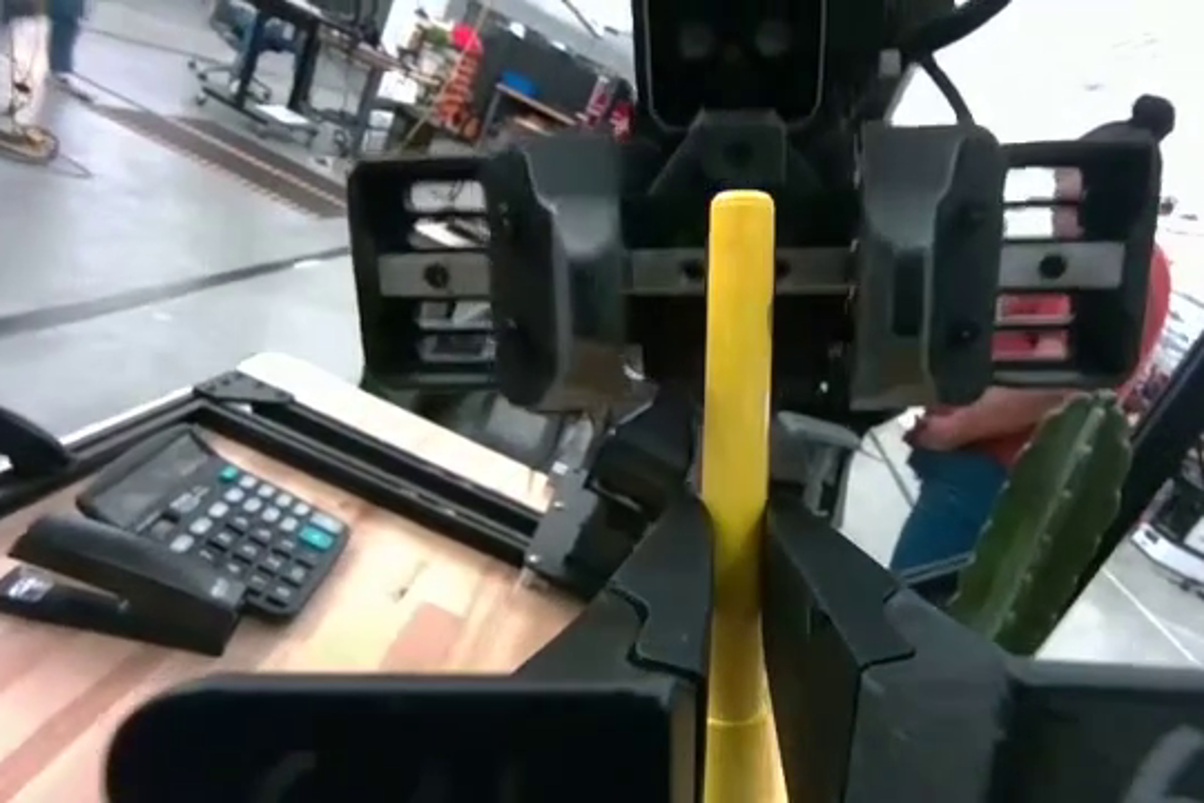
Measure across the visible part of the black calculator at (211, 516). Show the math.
Actual size ≈ 15.1 cm
Edge pixels: (119, 458), (318, 584)
Size in pixels = √((318 − 119)² + (584 − 458)²) = 236 px
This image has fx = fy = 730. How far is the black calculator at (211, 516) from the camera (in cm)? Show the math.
Distance = focal length × actual size ÷ size in pixels = 730 × 15.1 ÷ 236 = 46.7 cm
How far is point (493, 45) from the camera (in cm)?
493.7
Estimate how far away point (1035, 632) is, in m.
0.502
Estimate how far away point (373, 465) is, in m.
0.657
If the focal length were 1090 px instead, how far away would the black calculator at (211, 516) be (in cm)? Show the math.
Distance = focal length × actual size ÷ size in pixels = 1090 × 15.1 ÷ 236 = 69.7 cm
